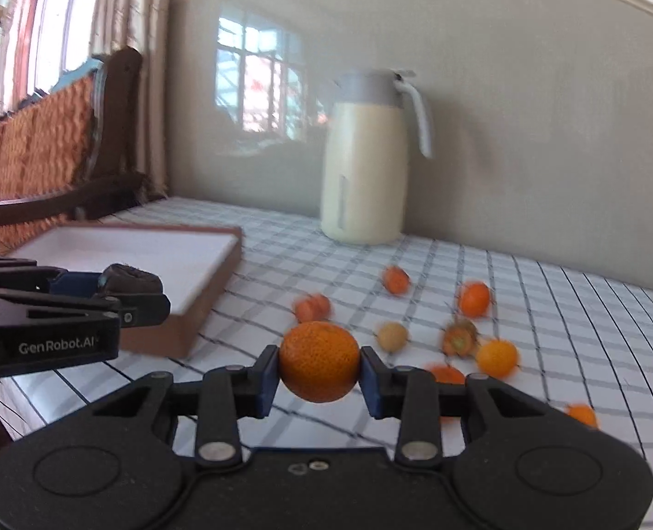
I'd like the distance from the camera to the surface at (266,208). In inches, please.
29.3 in
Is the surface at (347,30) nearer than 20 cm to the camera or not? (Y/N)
N
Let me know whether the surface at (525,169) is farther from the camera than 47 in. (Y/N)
N
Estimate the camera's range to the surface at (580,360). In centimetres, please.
27.1 cm
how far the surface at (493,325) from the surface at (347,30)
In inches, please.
22.6 in
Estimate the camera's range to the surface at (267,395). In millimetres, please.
101 mm
